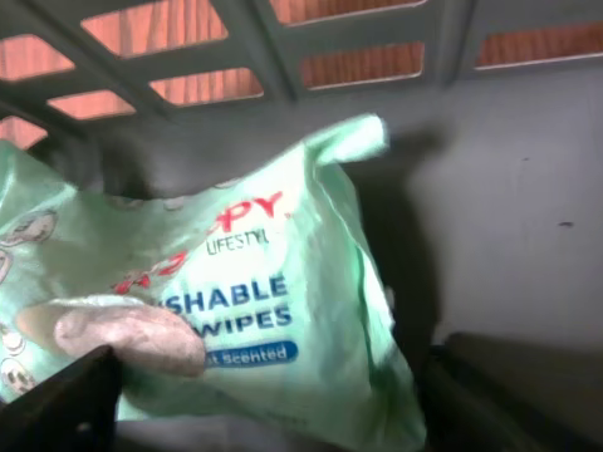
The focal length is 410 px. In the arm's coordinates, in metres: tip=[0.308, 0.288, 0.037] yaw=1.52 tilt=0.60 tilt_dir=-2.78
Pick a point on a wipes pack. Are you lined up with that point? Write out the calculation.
Wipes pack: pixel (226, 263)
Going straight down, the gripper lands at: (262, 370)
Gap right in the image: about -0.002 m
Gap up in the image: about 0.025 m
Image right, in the arm's axes = (cos(yaw), sin(yaw)) = (cos(1.52), sin(1.52)) = (0.051, 0.999)
Image up, in the arm's axes = (-sin(yaw), cos(yaw)) = (-0.999, 0.051)
Move = gap right * image right + gap up * image up = -0.002 * (0.051, 0.999) + 0.025 * (-0.999, 0.051) = (-0.025, -0.001) m
Goal = tip + move = (0.308, 0.288) + (-0.025, -0.001) = (0.283, 0.287) m
Distance to move = sqrt((-0.025)^2 + (-0.001)^2) = 0.025 m
Lined up (within 0.02 m)? 0.025 >= 0.02, so no
